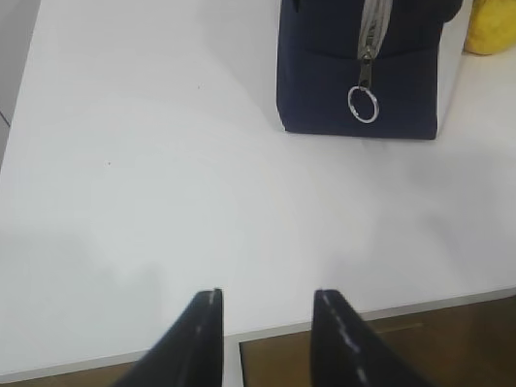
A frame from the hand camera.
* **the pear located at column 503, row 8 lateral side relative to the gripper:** right
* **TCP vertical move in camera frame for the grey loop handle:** up
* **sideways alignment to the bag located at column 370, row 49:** right 77 mm
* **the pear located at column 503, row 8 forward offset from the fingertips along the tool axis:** 375 mm
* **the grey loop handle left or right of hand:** right
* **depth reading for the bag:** 352 mm
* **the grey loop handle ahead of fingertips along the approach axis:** 288 mm
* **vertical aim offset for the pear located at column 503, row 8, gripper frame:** up 80 mm
